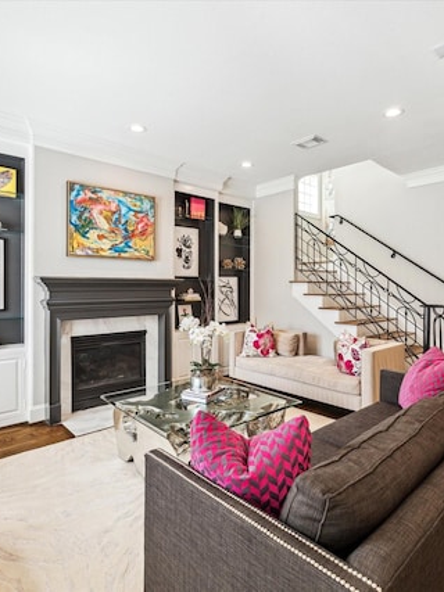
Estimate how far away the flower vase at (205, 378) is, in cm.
311.7
